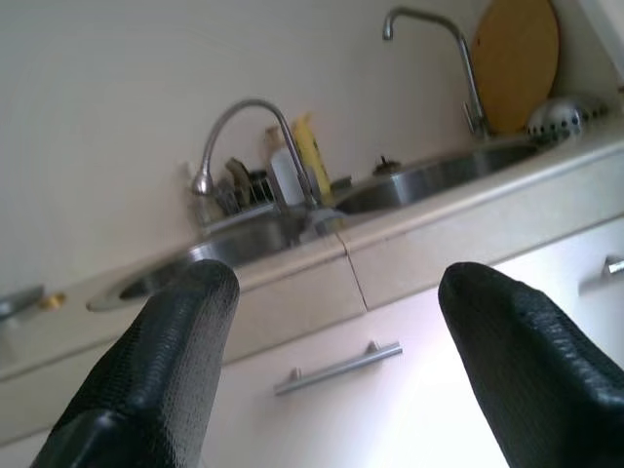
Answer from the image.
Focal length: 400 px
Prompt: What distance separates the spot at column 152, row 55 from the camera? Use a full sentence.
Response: In this image, the depth of the spot at column 152, row 55 is roughly 89 cm.

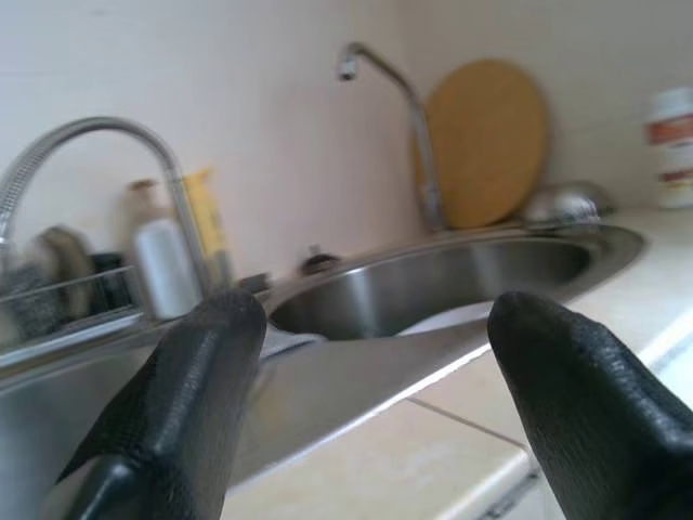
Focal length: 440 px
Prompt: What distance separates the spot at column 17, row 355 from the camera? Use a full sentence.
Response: In this image, the depth of the spot at column 17, row 355 is roughly 48 cm.

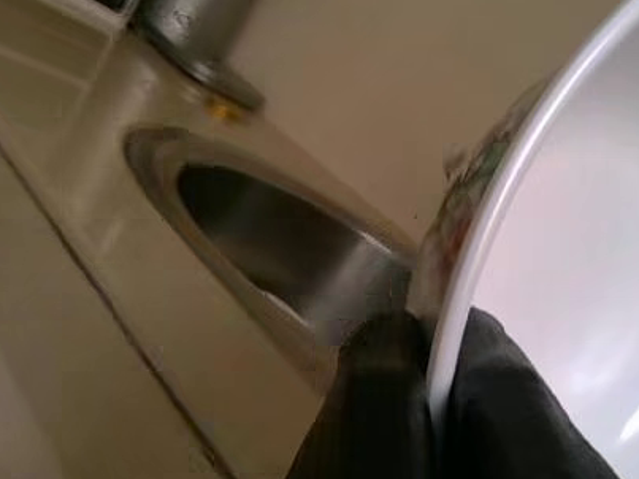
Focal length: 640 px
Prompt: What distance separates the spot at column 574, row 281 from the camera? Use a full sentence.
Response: In this image, the depth of the spot at column 574, row 281 is roughly 14 cm.

